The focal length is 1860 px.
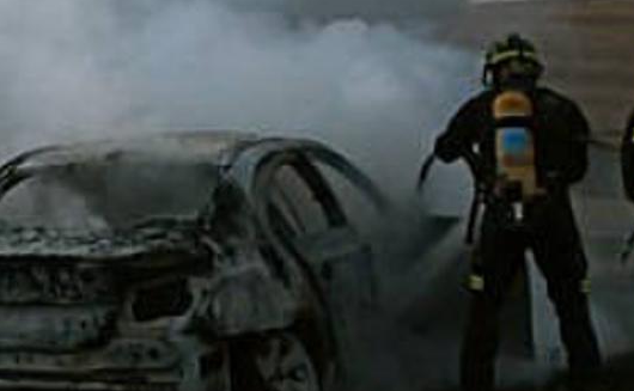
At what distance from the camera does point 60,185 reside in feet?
28.1

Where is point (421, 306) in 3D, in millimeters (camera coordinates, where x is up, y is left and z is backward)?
(-554, -522, -9294)

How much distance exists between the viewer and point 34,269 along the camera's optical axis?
765 centimetres

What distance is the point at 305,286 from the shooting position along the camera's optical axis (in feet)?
26.9

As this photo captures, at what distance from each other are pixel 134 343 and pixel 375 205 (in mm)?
2254

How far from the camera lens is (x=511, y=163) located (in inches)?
331

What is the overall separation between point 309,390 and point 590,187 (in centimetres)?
1075

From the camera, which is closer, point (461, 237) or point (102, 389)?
point (102, 389)

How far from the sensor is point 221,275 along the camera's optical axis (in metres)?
7.67

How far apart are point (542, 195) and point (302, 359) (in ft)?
4.30

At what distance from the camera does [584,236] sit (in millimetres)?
15139

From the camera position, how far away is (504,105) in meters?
8.48

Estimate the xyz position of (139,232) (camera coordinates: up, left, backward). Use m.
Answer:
(-0.16, 0.76, -7.92)

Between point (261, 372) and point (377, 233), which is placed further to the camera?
point (377, 233)

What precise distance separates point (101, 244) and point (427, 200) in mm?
4719

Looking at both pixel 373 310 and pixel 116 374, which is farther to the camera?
pixel 373 310

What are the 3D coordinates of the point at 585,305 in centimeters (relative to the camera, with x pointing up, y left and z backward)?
(-51, -124, -863)

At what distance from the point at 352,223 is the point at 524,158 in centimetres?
116

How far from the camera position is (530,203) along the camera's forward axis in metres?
8.37

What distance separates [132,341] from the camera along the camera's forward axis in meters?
7.50

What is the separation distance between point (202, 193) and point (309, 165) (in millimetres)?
926
